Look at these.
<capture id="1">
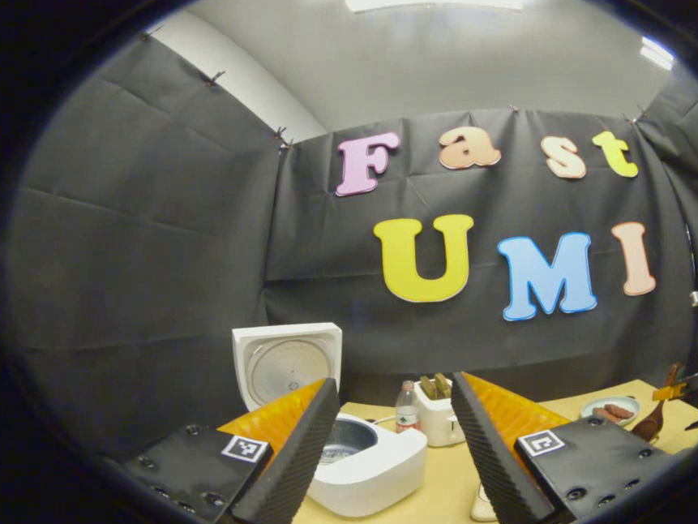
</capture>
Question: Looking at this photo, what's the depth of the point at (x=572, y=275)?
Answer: 637 mm

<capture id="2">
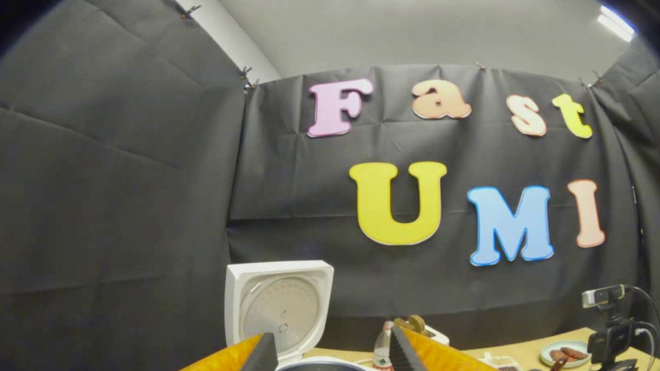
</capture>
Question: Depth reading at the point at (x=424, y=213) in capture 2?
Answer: 861 mm

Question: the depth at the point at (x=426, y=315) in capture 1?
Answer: 827 mm

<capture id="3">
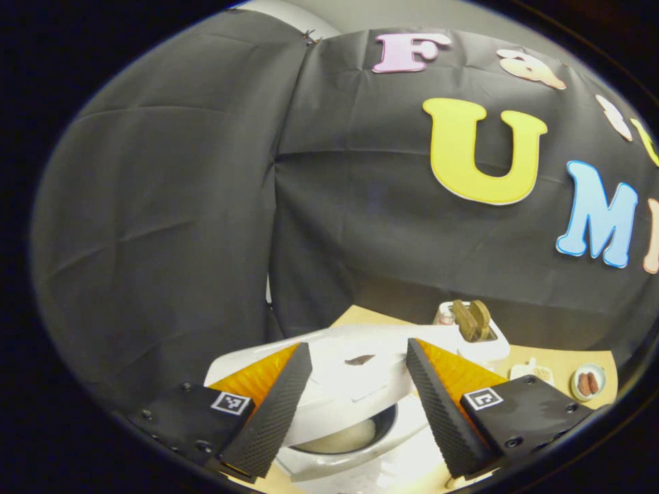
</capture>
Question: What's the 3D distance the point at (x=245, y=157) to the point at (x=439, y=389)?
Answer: 778 mm

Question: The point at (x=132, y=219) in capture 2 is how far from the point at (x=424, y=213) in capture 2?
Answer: 935 mm

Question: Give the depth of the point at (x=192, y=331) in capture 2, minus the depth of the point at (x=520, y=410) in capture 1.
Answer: 595 mm

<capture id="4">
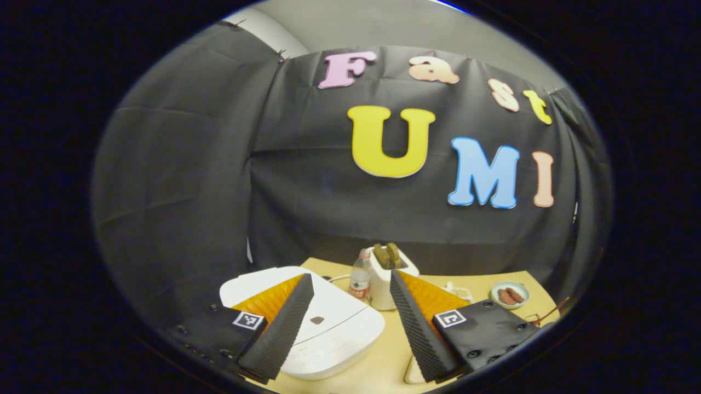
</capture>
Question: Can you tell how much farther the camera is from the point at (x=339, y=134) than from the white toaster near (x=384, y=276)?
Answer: 201 mm

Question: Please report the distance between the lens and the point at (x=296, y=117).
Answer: 722 mm

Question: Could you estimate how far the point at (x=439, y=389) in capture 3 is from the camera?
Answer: 73 mm

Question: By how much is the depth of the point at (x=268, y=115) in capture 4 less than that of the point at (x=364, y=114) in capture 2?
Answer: 324 mm

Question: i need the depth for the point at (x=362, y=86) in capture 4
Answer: 645 mm

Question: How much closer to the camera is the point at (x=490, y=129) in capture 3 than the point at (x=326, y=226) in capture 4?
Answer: 365 mm

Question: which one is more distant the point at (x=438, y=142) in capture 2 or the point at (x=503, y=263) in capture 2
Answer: the point at (x=438, y=142) in capture 2

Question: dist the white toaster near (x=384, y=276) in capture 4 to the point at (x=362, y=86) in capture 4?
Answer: 866 mm

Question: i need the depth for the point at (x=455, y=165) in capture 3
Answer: 454 mm

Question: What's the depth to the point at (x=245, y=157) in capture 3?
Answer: 640 mm

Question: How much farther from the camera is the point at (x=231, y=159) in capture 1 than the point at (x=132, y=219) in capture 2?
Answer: 395 mm

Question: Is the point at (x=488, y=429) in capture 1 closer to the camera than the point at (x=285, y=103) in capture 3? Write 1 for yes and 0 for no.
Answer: 1

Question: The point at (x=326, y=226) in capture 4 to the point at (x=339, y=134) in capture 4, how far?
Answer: 448 mm

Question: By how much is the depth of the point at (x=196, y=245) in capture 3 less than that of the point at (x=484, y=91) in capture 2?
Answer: 388 mm

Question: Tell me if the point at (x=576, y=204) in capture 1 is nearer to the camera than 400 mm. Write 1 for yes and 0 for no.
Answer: 0

